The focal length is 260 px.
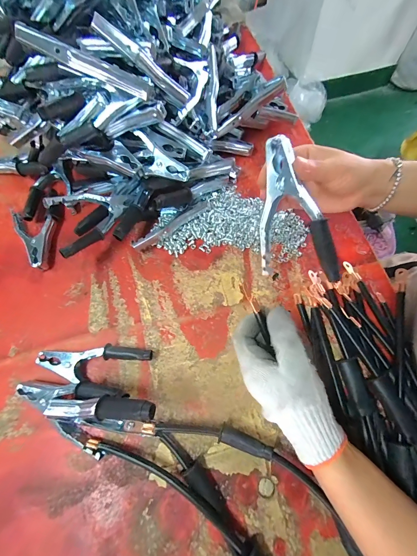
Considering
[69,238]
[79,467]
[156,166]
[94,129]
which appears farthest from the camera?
[69,238]

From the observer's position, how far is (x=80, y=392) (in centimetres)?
31.0

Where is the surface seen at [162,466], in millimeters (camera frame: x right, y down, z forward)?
(-54, 220, 308)

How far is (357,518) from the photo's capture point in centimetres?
22.0

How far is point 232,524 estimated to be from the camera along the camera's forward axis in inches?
11.29

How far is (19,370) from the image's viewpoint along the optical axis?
362 millimetres

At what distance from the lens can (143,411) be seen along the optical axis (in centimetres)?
25.9

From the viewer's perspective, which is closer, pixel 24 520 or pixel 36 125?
pixel 24 520

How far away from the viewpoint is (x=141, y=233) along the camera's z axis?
1.448 ft

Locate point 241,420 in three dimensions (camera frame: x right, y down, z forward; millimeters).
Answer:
(40, 175, 325)

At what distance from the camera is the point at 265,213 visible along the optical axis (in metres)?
0.278

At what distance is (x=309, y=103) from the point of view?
155.2 cm

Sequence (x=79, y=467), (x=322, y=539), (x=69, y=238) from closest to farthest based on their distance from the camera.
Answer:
(x=322, y=539) → (x=79, y=467) → (x=69, y=238)

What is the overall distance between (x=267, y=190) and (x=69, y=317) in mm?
325

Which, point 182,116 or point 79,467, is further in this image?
point 182,116

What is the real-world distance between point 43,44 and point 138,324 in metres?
0.335

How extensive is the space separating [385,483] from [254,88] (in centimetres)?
54.1

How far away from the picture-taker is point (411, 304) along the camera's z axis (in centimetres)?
36.1

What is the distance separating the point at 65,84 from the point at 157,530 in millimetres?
558

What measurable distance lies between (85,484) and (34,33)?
1.618 ft

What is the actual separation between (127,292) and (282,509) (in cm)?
32.8

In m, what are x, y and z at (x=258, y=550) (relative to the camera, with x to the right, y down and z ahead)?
(0.052, 0.283, 0.275)

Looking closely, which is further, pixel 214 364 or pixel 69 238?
pixel 69 238
